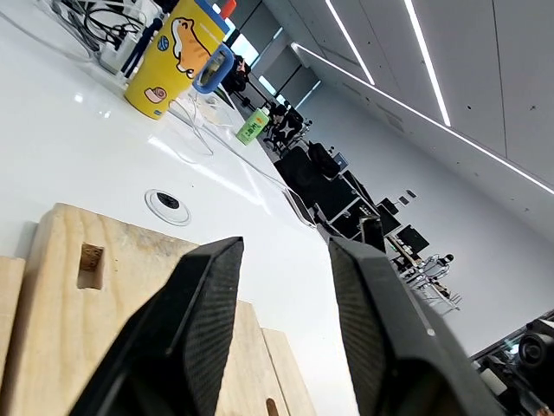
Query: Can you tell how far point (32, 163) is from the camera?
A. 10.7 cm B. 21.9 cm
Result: B
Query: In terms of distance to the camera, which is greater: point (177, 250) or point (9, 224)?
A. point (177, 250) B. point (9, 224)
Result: A
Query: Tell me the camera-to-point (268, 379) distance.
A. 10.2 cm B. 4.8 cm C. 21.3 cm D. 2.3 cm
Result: C
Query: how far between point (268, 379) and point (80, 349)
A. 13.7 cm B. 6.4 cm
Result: A
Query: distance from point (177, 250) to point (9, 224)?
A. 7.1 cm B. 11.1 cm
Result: B
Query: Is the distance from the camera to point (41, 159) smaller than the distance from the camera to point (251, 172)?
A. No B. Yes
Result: B
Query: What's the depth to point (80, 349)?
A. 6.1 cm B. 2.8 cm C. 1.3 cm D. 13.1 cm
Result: D
